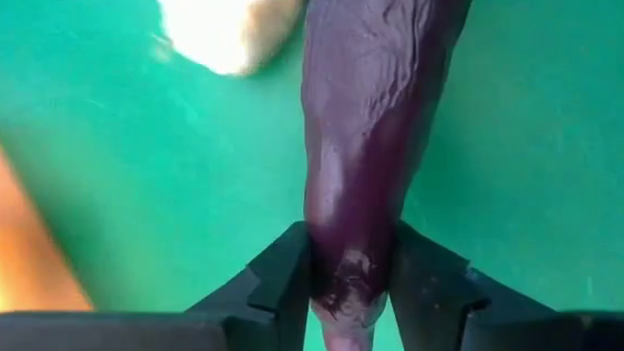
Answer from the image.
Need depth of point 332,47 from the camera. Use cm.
7.9 cm
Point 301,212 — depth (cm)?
15.3 cm
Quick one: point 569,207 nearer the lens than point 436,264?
no
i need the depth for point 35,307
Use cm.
16.5 cm
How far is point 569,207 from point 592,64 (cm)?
5.0 cm
